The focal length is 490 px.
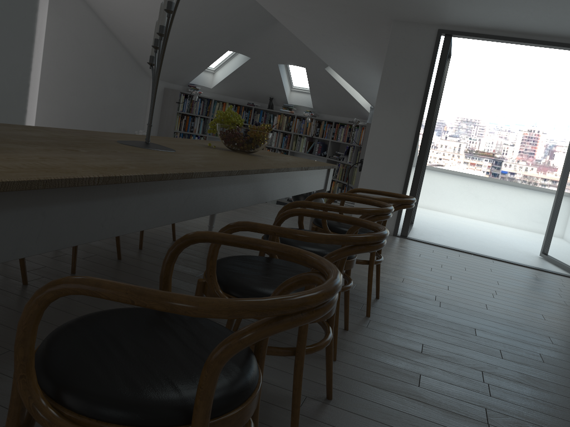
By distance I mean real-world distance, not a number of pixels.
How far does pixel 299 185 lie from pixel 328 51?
414 centimetres

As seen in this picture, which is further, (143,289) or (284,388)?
(284,388)

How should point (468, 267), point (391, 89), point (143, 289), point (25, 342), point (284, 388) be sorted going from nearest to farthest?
point (143, 289) → point (25, 342) → point (284, 388) → point (468, 267) → point (391, 89)

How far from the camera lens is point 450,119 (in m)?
21.7

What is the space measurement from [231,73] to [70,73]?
3.40 meters

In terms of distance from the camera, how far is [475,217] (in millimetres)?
9253

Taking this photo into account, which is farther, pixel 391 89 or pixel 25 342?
pixel 391 89

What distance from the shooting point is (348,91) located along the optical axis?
9226 millimetres

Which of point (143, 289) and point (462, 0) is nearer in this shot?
point (143, 289)

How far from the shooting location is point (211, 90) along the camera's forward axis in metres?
10.4

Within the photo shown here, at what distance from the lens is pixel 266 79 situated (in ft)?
33.3

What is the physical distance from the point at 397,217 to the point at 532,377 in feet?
11.2

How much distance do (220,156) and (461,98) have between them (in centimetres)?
2093

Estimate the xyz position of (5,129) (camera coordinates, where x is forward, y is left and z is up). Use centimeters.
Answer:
(188, 106, 27)

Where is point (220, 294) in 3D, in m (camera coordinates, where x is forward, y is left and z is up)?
(1.54, 0.20, -0.30)

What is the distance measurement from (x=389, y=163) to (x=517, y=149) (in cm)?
1681

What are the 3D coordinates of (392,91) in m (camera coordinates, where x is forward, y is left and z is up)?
(5.74, -1.25, 1.25)

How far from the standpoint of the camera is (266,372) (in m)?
2.04

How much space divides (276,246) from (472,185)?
8.76m

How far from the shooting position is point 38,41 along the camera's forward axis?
22.4 ft

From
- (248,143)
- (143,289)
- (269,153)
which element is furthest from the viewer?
(269,153)

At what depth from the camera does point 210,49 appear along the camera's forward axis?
8.77 metres

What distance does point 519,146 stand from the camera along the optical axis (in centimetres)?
2027
